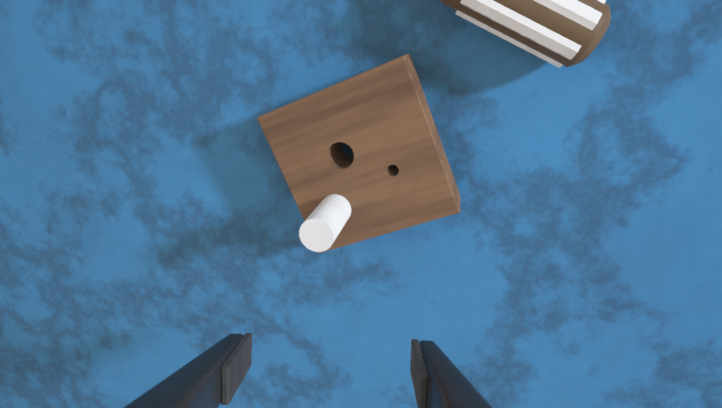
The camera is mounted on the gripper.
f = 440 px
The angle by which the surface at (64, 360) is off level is 0°.
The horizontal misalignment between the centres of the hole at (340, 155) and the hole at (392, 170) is 2.3 centimetres.
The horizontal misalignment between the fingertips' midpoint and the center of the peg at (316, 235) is 2.9 centimetres.
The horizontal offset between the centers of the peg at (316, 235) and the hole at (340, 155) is 2.5 centimetres.
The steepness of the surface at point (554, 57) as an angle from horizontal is 68°.
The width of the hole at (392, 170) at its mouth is 0.5 centimetres.
